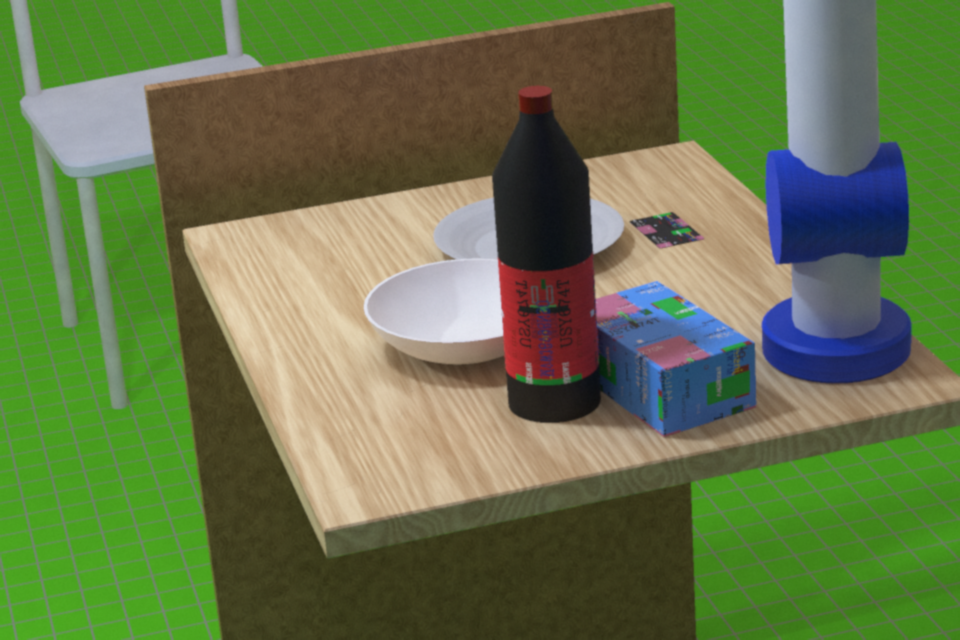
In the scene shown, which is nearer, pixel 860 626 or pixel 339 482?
pixel 339 482

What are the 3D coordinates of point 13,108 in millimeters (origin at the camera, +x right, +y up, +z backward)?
(-1113, 505, -5459)

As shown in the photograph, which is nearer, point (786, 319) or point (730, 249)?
point (786, 319)

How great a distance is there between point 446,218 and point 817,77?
22.72 inches

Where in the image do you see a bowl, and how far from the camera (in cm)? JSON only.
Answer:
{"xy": [441, 311], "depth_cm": 234.4}

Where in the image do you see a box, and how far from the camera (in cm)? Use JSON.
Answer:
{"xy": [672, 360], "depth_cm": 207.7}

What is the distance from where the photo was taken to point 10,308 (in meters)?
4.404

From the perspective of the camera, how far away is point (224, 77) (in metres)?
2.650

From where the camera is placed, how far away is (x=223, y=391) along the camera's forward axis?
2.805 m

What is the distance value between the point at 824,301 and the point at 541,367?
0.917ft

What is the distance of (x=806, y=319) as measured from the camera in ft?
7.140

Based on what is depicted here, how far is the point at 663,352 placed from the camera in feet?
6.867

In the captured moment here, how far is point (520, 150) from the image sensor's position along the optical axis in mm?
2037

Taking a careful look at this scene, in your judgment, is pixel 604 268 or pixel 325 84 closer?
pixel 604 268

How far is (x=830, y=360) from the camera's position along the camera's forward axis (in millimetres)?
2148

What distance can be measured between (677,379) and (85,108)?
219.0 cm

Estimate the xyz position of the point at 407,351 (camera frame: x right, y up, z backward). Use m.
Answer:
(-0.070, -0.031, -2.224)

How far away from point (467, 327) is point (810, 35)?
0.477 m

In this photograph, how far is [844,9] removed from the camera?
2.064 m
